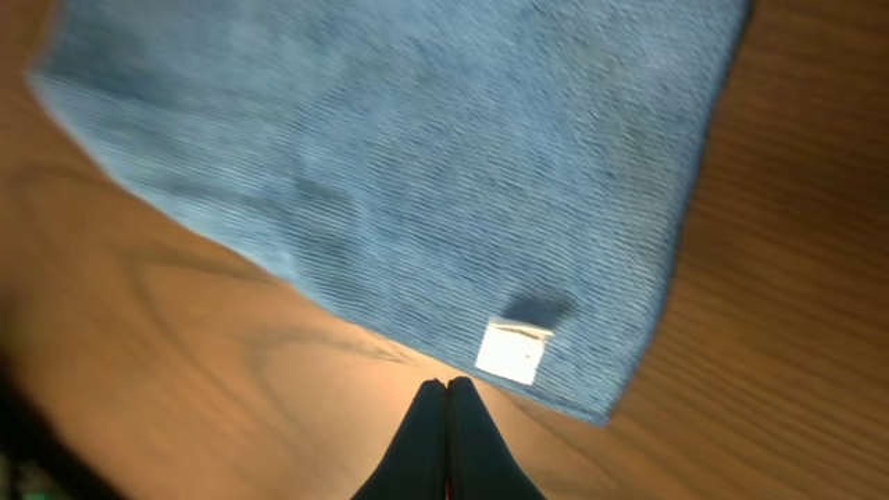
Guess how far the cloth at (431, 152) is from the lens.
[A] 17.4 cm
[B] 25.5 cm

A

Width of the small white tag please.

2.3 cm

